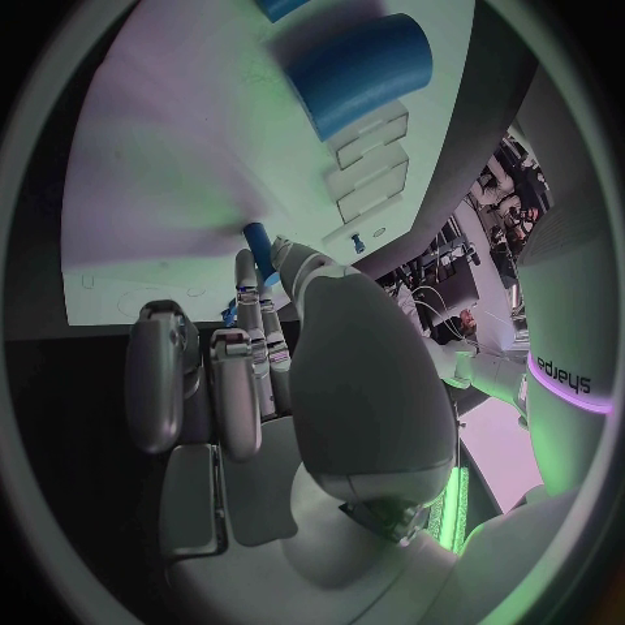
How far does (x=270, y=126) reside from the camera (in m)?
0.075

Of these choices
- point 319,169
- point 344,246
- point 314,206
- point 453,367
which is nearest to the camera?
point 319,169

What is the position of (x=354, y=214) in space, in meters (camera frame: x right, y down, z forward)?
(0.045, -0.074, 0.153)

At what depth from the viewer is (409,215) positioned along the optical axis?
0.807 feet

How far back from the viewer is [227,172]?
0.088 m

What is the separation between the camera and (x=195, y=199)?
0.301ft

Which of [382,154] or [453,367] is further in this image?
[453,367]

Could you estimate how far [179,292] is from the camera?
0.547 ft

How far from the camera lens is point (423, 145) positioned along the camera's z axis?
0.115 metres

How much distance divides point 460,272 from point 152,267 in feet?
5.965

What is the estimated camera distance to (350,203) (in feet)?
0.448

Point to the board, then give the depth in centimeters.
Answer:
(169, 194), 7.7 centimeters

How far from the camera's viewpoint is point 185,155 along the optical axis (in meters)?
0.065

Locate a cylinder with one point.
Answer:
(358, 72)

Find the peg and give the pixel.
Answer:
(259, 244)

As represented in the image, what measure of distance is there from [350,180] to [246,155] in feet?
0.252

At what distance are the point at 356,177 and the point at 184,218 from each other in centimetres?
12.8

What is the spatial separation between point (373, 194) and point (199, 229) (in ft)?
0.484

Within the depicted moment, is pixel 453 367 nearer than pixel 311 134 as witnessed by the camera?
No

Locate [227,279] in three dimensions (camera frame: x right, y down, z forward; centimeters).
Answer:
(-9.7, -3.2, 19.8)
